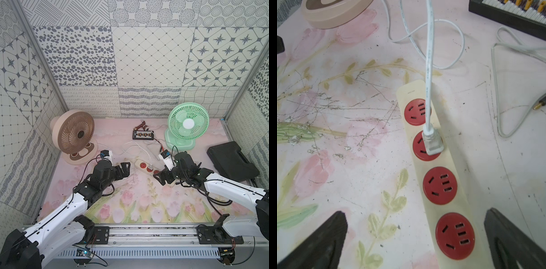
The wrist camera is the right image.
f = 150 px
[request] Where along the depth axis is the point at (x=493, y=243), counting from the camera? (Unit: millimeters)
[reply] Close to 87mm.
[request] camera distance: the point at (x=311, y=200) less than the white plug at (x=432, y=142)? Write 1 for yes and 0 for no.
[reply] 0
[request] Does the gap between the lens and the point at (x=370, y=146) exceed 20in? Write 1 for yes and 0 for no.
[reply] 0
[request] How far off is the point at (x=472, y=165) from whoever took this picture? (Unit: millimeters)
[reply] 192mm.
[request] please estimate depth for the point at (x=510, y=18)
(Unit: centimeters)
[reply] Roughly 23.2cm from the viewpoint.
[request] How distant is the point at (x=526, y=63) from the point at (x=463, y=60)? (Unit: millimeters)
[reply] roughly 91mm
